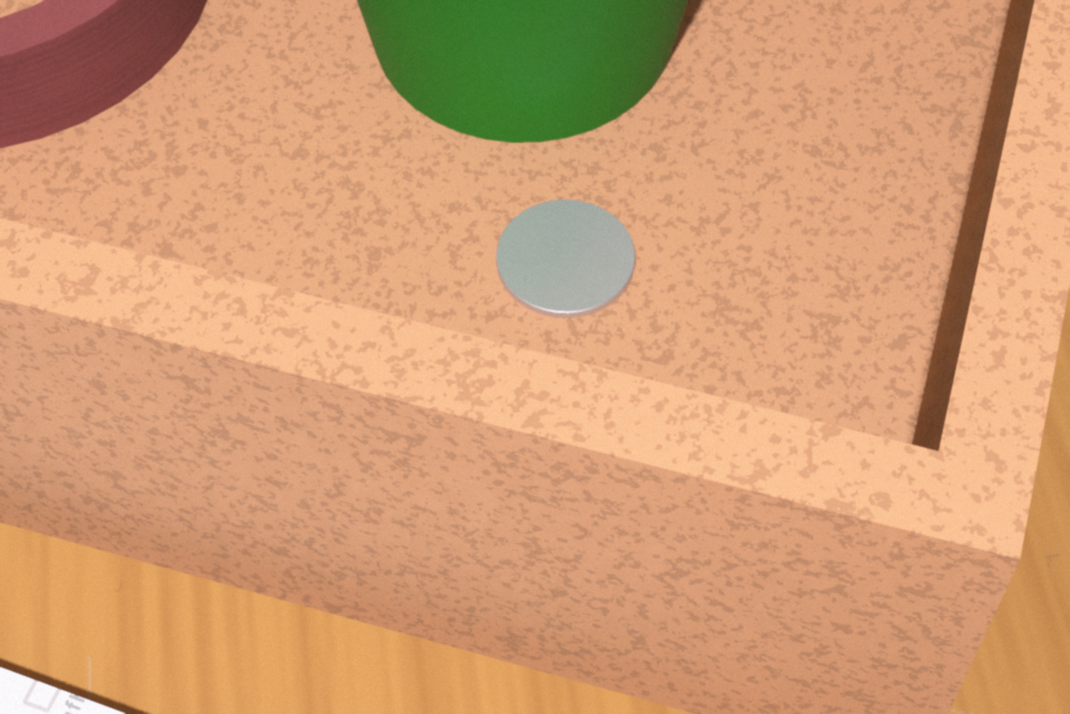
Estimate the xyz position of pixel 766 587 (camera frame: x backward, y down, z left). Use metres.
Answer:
(-0.263, 0.031, -0.032)

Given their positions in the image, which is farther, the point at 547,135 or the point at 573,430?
the point at 547,135

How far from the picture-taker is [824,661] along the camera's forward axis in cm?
27.7

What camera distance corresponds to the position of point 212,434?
0.898 feet

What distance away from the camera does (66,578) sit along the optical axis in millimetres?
319

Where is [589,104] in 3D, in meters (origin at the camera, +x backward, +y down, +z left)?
(-0.357, -0.047, -0.010)

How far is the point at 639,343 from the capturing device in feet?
1.116

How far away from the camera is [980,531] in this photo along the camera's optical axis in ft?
0.785

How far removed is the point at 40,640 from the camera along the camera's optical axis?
31.3cm

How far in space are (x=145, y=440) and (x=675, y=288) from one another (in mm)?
107

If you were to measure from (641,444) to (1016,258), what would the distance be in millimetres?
59

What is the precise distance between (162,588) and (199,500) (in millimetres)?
31

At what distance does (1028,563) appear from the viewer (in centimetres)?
32.0

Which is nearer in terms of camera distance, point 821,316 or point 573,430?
point 573,430

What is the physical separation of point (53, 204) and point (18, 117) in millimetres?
18

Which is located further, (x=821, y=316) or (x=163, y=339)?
(x=821, y=316)

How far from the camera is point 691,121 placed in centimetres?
36.7
